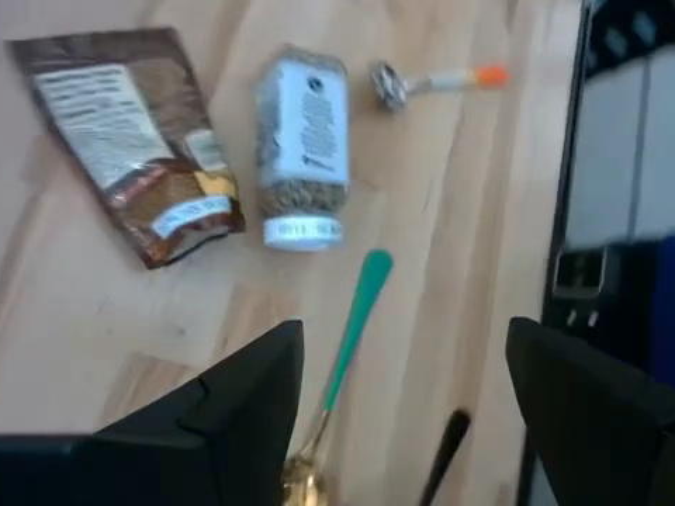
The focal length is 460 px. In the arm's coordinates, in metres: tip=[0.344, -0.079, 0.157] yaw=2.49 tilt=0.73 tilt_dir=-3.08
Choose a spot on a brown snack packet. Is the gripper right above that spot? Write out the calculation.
Brown snack packet: pixel (111, 79)
Going straight down, the gripper lands at: (213, 319)
Offset right in the image ≈ -0.056 m
Offset up in the image ≈ 0.121 m
Image right, in the arm's axes = (cos(yaw), sin(yaw)) = (cos(2.49), sin(2.49)) = (-0.795, 0.606)
Image up, in the arm's axes = (-sin(yaw), cos(yaw)) = (-0.606, -0.795)
Move = offset right × image right + offset up × image up = -0.056 × (-0.795, 0.606) + 0.121 × (-0.606, -0.795) = (-0.029, -0.130) m
Goal = tip + move = (0.344, -0.079) + (-0.029, -0.130) = (0.315, -0.209) m
Distance to move = √((-0.029)² + (-0.130)²) = 0.133 m
Lined up (within 0.02 m)? 0.133 ≥ 0.02, so no
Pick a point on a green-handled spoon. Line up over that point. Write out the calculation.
Green-handled spoon: pixel (301, 475)
Going straight down, the gripper lands at: (213, 319)
Offset right in the image ≈ 0.050 m
Offset up in the image ≈ -0.090 m
Image right, in the arm's axes = (cos(yaw), sin(yaw)) = (cos(2.49), sin(2.49)) = (-0.795, 0.606)
Image up, in the arm's axes = (-sin(yaw), cos(yaw)) = (-0.606, -0.795)
Move = offset right × image right + offset up × image up = 0.050 × (-0.795, 0.606) + (-0.090) × (-0.606, -0.795) = (0.015, 0.102) m
Goal = tip + move = (0.344, -0.079) + (0.015, 0.102) = (0.359, 0.023) m
Distance to move = √(0.015² + 0.102²) = 0.103 m
Lined up before moving (within 0.02 m)? 0.103 ≥ 0.02, so no
